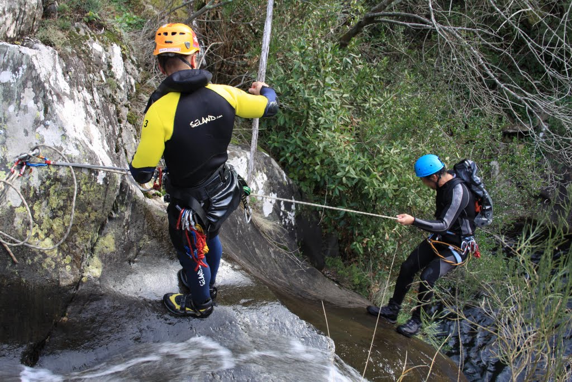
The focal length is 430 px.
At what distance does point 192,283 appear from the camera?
3246 mm

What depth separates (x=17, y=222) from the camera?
326 cm

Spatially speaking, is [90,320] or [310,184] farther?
[310,184]

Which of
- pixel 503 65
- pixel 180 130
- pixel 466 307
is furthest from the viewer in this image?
pixel 503 65

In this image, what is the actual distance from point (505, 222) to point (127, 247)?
8.16 meters

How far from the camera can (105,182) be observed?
3.72 meters

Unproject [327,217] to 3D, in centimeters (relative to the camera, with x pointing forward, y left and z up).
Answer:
(707, -67, -43)

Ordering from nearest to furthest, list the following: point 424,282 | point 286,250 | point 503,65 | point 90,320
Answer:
point 90,320 < point 424,282 < point 286,250 < point 503,65

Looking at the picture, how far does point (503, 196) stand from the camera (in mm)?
9109

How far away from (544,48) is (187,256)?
670 cm

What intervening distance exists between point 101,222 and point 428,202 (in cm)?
495

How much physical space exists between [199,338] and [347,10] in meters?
6.23

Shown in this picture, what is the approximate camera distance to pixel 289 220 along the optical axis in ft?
21.2

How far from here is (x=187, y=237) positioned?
2988mm

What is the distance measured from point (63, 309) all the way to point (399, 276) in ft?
10.9

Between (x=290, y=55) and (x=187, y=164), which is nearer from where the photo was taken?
(x=187, y=164)

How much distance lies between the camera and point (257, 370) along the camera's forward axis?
9.78 ft

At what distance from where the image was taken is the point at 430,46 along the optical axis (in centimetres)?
1087

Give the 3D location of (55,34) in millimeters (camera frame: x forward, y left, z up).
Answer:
(3973, 2115, 1431)

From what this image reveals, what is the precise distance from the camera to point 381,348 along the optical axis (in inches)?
158

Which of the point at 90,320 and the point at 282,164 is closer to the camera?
the point at 90,320

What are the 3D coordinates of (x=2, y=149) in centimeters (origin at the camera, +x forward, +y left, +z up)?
(329, 215, 31)

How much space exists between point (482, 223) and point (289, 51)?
3.64 metres
